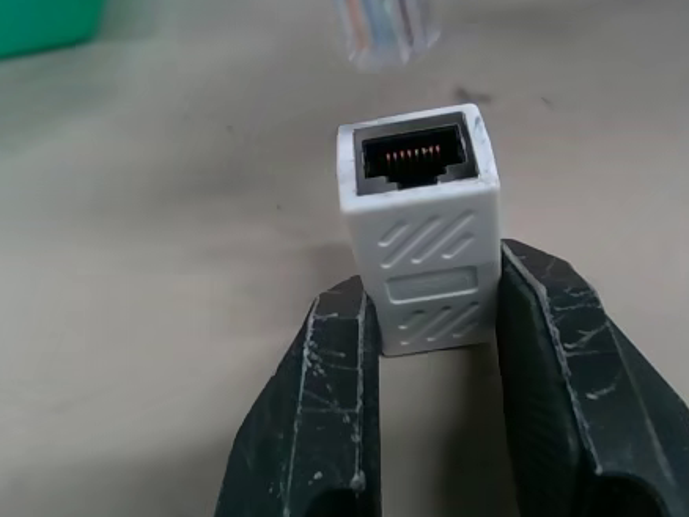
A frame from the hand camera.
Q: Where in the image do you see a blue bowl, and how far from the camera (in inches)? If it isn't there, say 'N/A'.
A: N/A
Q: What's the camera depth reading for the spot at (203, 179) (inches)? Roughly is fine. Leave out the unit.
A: 5
